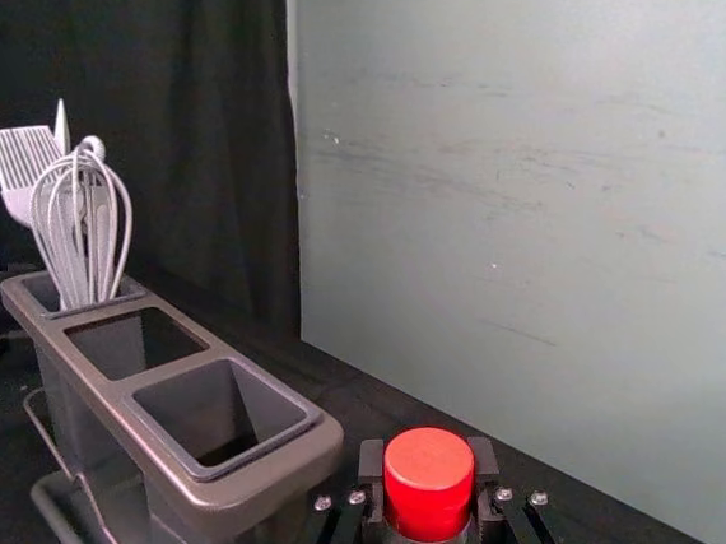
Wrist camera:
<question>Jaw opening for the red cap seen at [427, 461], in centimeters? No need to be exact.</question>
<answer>2 centimeters.</answer>
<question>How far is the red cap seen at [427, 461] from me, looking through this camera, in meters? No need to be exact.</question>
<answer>0.13 meters.</answer>
